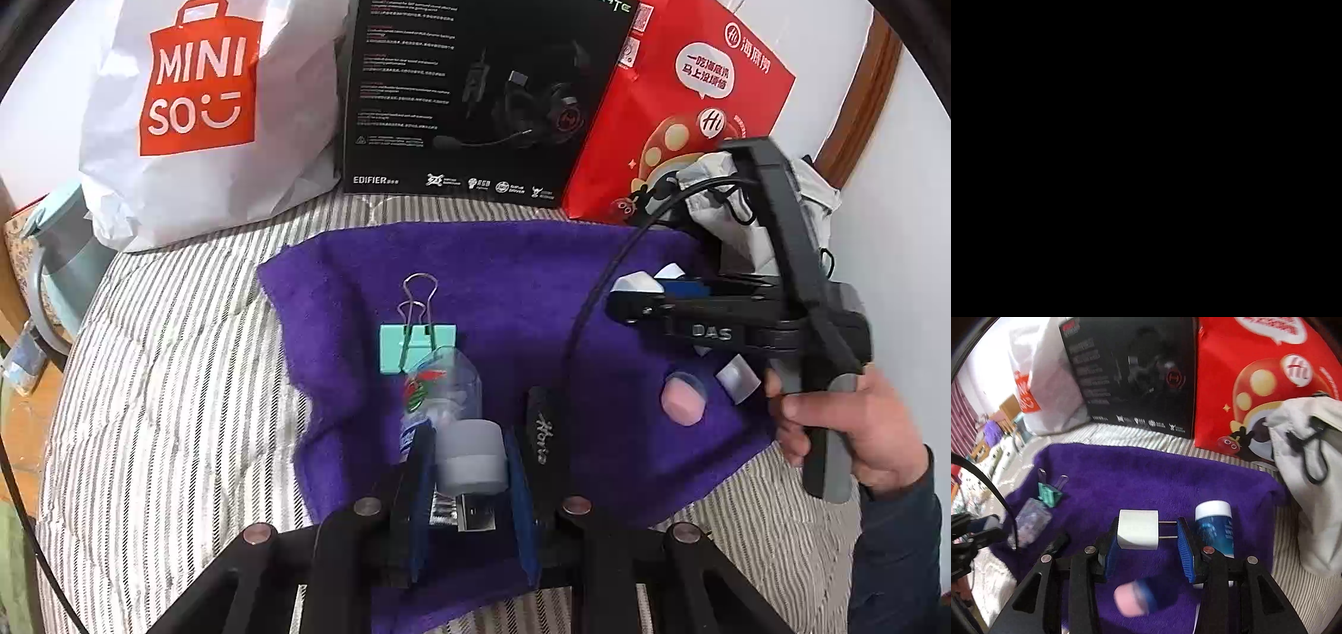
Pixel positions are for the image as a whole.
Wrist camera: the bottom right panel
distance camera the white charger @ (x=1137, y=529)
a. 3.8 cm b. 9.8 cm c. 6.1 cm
b

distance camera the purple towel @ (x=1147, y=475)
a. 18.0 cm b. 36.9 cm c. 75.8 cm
a

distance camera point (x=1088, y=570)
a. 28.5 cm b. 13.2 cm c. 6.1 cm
c

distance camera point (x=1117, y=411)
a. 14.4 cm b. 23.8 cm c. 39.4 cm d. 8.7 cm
b

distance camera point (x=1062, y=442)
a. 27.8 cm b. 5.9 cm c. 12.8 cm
a

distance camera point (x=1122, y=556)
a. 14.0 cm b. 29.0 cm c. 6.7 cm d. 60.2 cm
a

